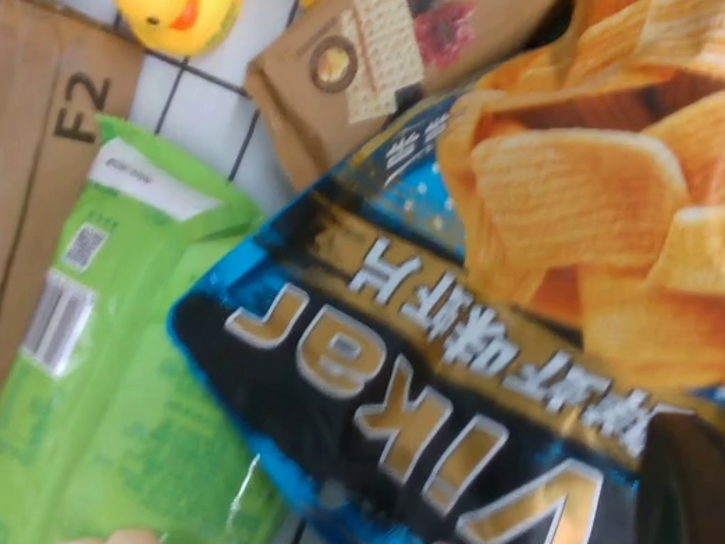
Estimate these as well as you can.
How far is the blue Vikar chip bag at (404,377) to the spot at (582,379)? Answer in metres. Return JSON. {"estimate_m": 0.048}
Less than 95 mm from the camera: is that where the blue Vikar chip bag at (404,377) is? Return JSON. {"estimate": false}
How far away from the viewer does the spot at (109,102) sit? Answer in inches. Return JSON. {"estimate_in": 12.8}
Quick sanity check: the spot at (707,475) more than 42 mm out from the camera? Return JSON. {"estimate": true}
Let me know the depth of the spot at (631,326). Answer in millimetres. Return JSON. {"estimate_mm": 190}
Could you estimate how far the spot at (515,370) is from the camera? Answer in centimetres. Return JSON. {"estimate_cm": 20.7}
